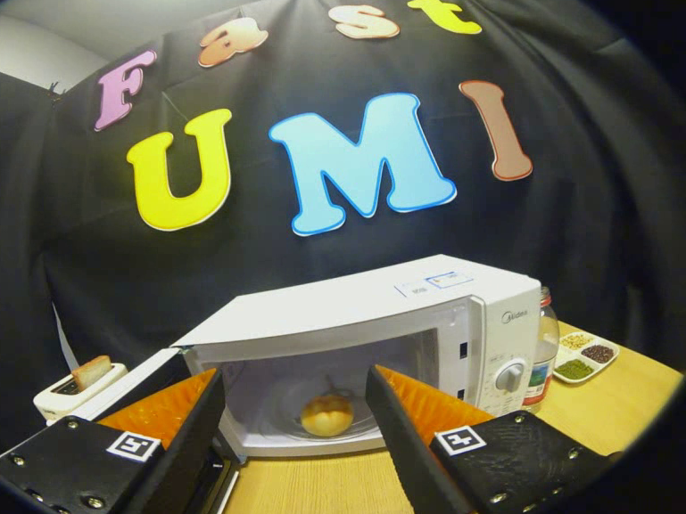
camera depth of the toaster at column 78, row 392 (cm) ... 24.4
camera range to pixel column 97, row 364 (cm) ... 31.4
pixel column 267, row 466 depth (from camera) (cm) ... 29.1
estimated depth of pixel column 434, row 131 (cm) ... 56.9
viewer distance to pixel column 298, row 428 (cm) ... 33.7
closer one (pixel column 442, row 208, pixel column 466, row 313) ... pixel column 466, row 313
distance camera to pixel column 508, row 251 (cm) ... 59.1
